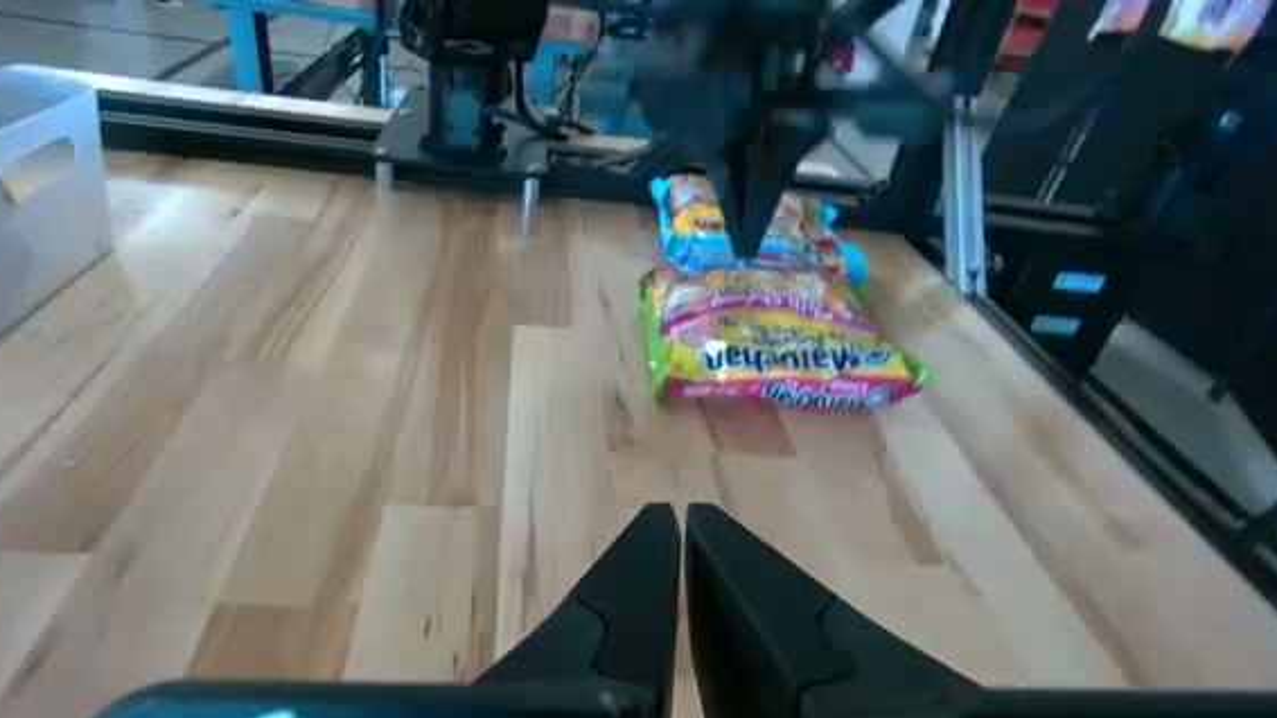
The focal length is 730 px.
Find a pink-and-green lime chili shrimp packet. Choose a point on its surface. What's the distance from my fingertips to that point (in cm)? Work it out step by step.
Where the fingertips would meet: at (688, 540), depth ~ 11.0 cm
Pink-and-green lime chili shrimp packet: at (759, 335), depth ~ 36.6 cm
Forward = object depth - fingertip depth = 36.6 - 11.0 = 25.6 cm
Right of the fingertips ~ 5.9 cm
Down from the fingertips ~ -5.8 cm
Distance = sqrt(forward**2 + right**2 + down**2) = sqrt(25.6**2 + 5.9**2 + (-5.8)**2) = 26.9 cm
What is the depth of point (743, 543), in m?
0.090
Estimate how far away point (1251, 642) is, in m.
0.280
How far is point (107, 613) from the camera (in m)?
0.219
